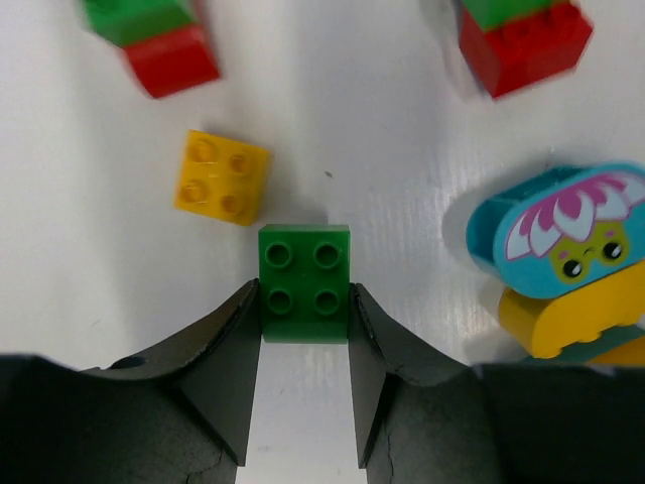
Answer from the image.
Which sideways nudge to the yellow lego at x=225, y=171 is the risky one with the green brick at x=126, y=22 nearby, right or left from the camera's view?
Answer: left
Looking from the camera, where would a wedge on the green brick at x=126, y=22 stop it from drifting sideways into the green-on-red lego at x=303, y=257, left or right?
Answer: right
Could the gripper sweep through the whole left half of the photo and hit the yellow lego at x=225, y=171?
Answer: yes
